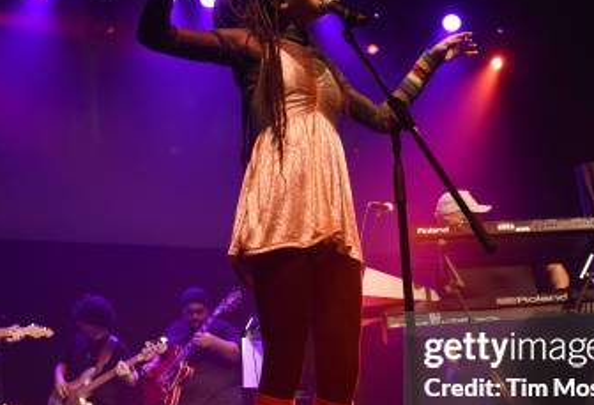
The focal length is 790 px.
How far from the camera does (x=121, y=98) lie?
7843mm

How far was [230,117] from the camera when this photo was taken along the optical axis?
813cm

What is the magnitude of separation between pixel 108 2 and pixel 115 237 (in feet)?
7.51

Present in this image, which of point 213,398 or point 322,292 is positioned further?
point 213,398

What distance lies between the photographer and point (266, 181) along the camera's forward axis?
7.71ft

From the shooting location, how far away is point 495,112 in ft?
27.5

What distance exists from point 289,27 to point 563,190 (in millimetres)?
5817

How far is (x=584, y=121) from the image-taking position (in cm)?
766

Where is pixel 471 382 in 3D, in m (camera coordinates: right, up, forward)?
(1.04, -1.07, 4.65)

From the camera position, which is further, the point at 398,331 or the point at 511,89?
the point at 511,89

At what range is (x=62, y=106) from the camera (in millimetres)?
7676

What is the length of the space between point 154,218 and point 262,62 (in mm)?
5486

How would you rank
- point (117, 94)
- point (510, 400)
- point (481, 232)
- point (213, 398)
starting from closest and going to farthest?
point (481, 232) → point (510, 400) → point (213, 398) → point (117, 94)

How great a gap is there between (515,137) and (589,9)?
1421 mm

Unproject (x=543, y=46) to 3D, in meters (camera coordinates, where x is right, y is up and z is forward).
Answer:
(2.47, 1.56, 7.99)

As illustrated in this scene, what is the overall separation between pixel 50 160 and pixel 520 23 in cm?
479

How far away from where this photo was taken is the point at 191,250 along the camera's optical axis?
8186 millimetres

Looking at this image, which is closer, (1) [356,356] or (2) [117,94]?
(1) [356,356]

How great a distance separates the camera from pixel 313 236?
7.43 ft

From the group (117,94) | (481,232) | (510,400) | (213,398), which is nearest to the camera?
(481,232)

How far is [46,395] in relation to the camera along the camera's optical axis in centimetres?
783

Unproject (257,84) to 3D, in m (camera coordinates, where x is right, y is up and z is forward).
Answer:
(-0.12, 0.37, 2.49)

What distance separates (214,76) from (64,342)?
311 centimetres
